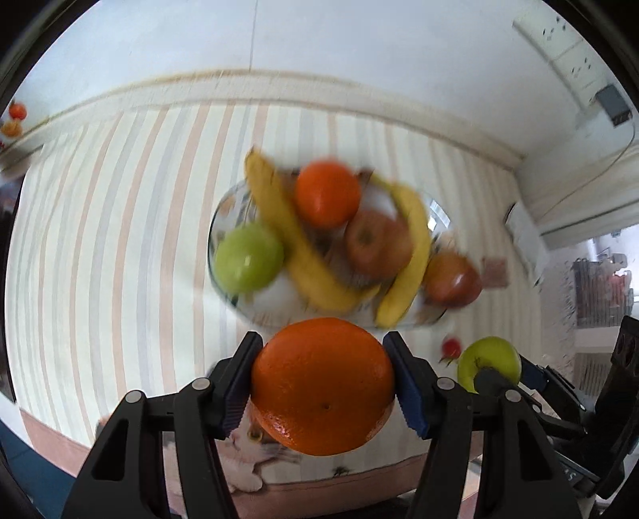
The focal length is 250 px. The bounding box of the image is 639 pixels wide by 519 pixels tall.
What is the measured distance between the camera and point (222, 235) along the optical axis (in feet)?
0.690

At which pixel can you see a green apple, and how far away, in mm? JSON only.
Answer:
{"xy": [248, 255], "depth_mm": 172}

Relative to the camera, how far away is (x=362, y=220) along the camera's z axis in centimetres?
20.0

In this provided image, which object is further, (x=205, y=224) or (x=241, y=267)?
(x=205, y=224)

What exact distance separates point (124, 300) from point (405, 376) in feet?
0.867

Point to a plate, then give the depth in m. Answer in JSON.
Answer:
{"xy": [224, 223], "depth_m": 0.213}

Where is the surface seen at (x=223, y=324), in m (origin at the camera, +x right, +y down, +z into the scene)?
(-0.094, 0.051, 0.220)

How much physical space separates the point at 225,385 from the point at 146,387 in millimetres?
200

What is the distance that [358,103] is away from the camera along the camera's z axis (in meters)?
0.284

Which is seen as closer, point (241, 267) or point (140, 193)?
point (241, 267)

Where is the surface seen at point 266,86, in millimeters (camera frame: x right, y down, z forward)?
(-71, -239, 245)

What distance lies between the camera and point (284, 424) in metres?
0.080

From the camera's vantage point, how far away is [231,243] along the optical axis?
174 mm

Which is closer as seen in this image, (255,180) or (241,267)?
(241,267)

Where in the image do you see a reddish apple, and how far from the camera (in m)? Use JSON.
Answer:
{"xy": [378, 243], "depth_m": 0.193}

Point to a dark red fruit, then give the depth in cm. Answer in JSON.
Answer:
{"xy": [453, 279], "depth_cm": 20.6}

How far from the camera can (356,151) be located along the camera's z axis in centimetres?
28.9

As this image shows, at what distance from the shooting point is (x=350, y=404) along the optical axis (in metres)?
0.081

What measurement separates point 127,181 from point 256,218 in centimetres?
17.9

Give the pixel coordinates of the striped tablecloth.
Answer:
(100,247)

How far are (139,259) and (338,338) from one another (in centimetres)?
23.3

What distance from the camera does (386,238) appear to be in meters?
0.192
